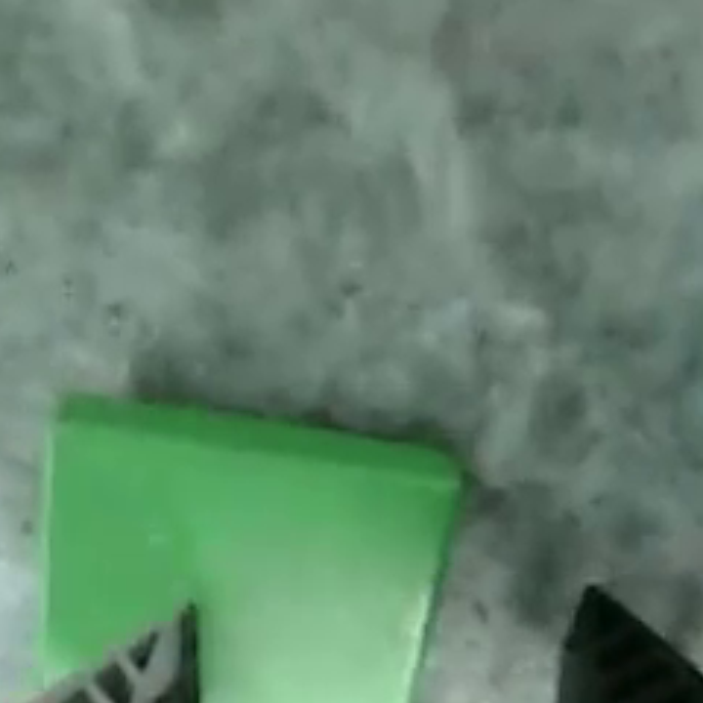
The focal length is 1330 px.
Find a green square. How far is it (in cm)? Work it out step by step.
Position in the image: (300, 537)
Opposite edges: (44, 569), (422, 634)
Size in pixels = sqrt((422 - 44)^2 + (634 - 569)^2) = 384 px
True size ≈ 3.5 cm
Distance from the camera = focal length * true size / size in pixels = 1330 * 3.5 / 384 = 12.1 cm
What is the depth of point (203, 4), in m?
0.10
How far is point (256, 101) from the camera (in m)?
0.11
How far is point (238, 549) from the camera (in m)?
0.12
